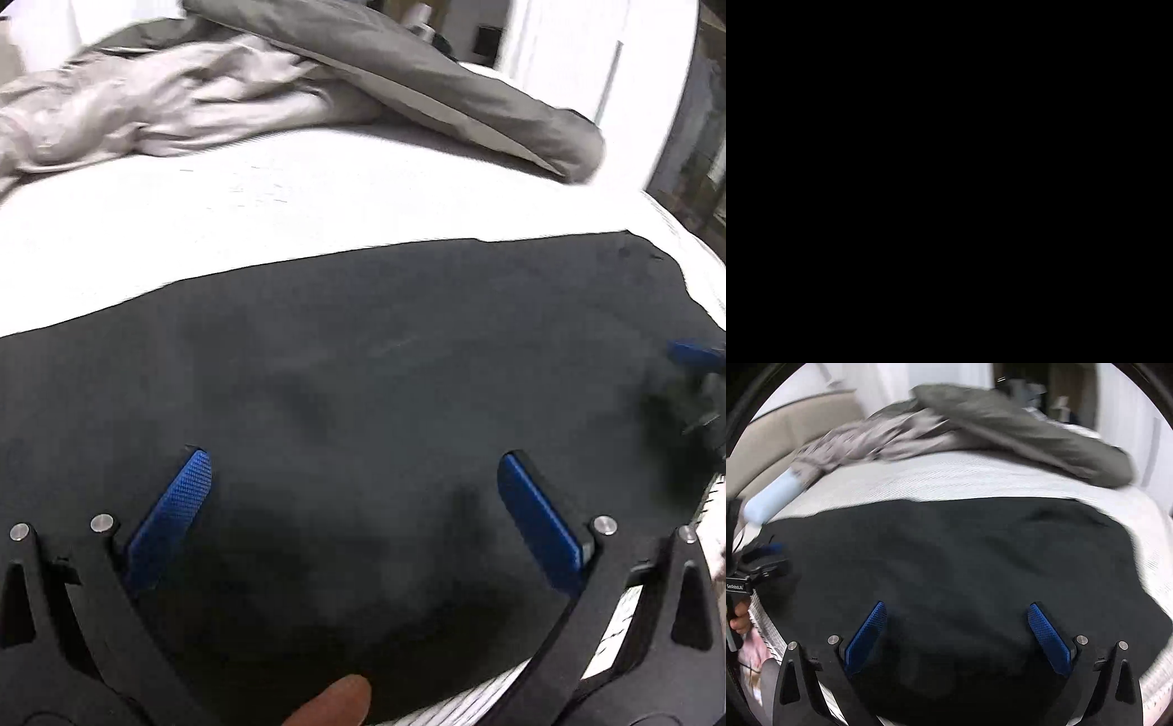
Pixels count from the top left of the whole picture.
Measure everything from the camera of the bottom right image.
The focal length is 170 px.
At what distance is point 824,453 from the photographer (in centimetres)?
64.4

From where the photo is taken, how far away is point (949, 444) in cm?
63.2

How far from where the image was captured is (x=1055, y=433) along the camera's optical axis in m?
0.415

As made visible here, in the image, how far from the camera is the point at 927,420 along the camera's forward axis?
0.577m

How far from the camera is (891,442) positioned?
24.18 inches

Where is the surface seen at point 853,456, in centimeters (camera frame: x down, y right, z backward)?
(-49.1, -51.0, -67.7)

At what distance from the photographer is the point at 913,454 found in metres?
0.631

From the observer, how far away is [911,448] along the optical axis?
0.619 m

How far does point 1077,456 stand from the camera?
1.371 feet

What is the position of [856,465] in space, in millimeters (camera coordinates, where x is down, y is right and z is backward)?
(-424, -472, -672)
